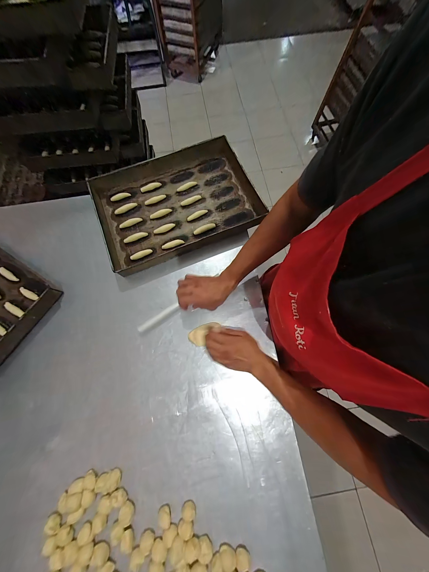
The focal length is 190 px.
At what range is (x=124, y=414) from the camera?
0.494m

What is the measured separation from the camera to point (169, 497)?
1.456ft

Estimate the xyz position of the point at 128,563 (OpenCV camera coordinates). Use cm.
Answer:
(-19.0, 61.0, 41.6)

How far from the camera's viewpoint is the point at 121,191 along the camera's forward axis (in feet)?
2.194

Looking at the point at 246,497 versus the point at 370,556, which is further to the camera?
the point at 370,556

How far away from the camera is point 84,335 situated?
55.9 cm

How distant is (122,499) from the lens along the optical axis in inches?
17.13

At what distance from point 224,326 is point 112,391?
352 millimetres

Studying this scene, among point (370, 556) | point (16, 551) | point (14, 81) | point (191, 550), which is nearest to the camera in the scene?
point (191, 550)

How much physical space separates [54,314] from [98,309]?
0.400ft

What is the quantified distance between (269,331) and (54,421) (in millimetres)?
628

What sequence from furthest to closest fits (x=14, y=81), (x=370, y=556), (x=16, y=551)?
(x=370, y=556) → (x=14, y=81) → (x=16, y=551)

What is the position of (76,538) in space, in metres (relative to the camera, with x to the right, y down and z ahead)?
(-0.310, 0.567, 0.426)

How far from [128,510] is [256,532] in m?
0.297

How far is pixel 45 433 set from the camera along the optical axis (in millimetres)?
498

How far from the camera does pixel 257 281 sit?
58.6cm

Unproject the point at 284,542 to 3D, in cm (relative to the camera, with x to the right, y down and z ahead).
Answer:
(15.4, 56.9, 41.9)

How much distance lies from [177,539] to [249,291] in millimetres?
589

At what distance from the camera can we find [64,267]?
1.978 feet

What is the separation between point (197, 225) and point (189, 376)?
469mm

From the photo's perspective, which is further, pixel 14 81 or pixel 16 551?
pixel 14 81

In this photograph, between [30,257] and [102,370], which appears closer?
[102,370]

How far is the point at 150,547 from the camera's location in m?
0.416
